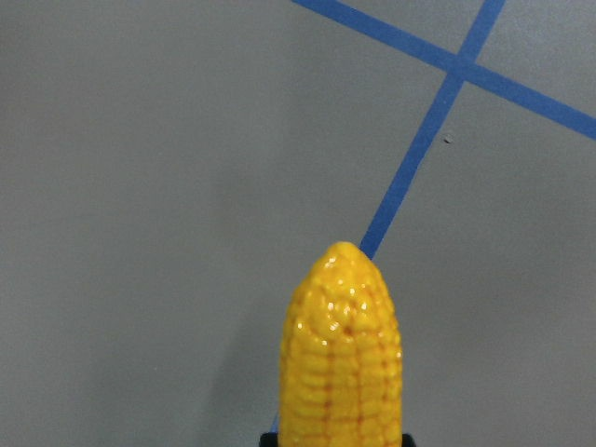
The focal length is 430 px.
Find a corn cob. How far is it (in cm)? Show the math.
Pixel: (340, 358)
Opposite edges: (281, 344), (400, 345)
Apparent size = √((400 − 281)² + (345 − 344)²) = 119 px
Physical size ≈ 3.8 cm
Distance = focal length × physical size ÷ apparent size = 430 × 3.8 ÷ 119 = 13.7 cm
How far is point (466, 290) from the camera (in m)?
0.239
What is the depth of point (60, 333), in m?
0.263
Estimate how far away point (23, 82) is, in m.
0.256
